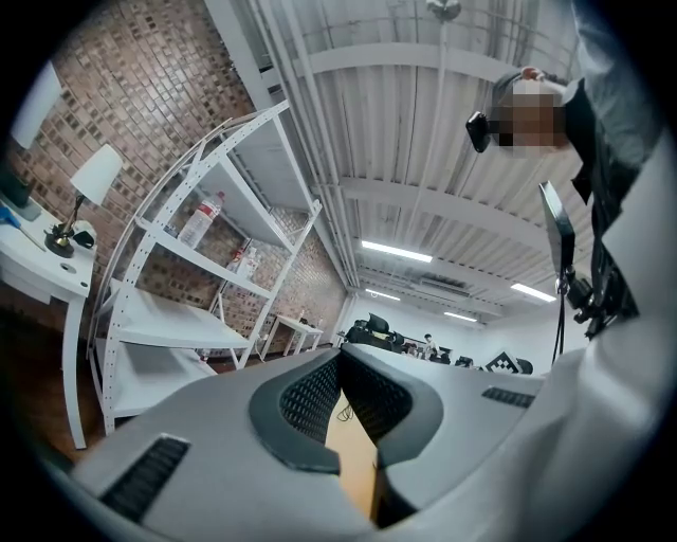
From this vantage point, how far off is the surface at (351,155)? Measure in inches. 71.4
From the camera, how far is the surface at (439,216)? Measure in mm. 2179
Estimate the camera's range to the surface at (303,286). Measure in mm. 2833
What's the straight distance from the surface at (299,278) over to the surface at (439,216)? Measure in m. 2.483
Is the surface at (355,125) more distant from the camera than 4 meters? No.
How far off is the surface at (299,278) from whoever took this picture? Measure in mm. 2664
